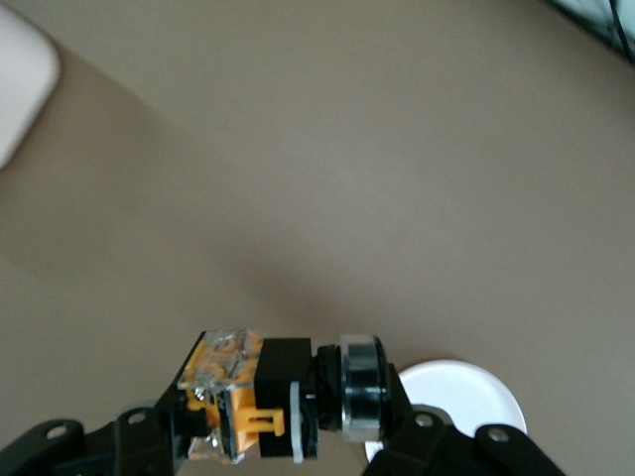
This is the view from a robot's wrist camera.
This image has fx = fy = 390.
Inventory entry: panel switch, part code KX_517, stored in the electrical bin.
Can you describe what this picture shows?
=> A push-button-style switch with a clear and orange body, a black middle section and a silver ring sits at the black gripper fingers, above a plain beige surface with a white round object nearby.
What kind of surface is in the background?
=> A plain, beige-grey surface
What distance is there between the point at pixel 466,388 and the spot at pixel 410,424? Answer in centimetres.
=> 39.4 cm
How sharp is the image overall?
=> The image is somewhat soft and grainy.
distance camera the spot at pixel 126,327
Answer in centimetres.
=> 47.0 cm
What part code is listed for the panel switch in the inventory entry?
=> The listed part code is KX_517.
